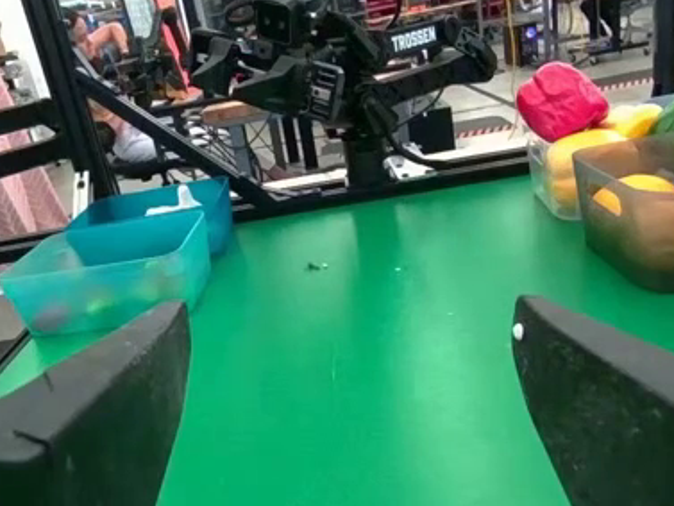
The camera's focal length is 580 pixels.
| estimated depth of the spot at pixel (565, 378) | 3.6 in |
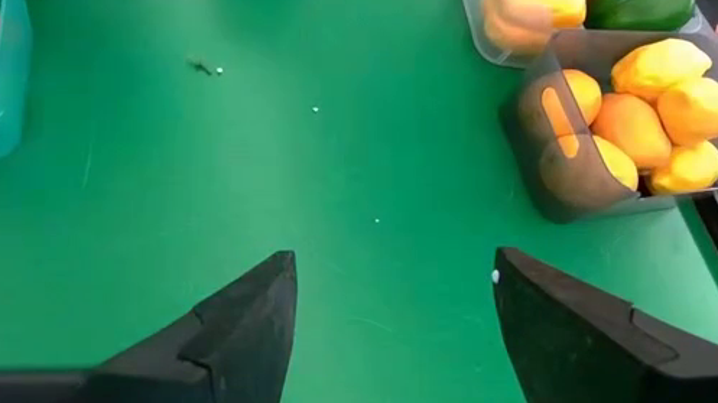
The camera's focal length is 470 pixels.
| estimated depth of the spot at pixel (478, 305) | 13.6 in |
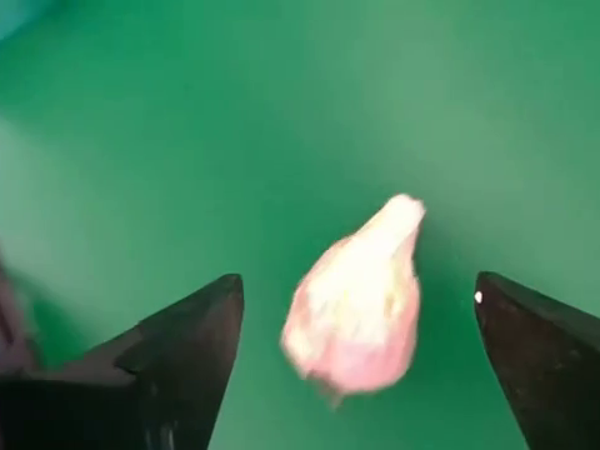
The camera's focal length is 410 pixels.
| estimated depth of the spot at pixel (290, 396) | 6.2 in |
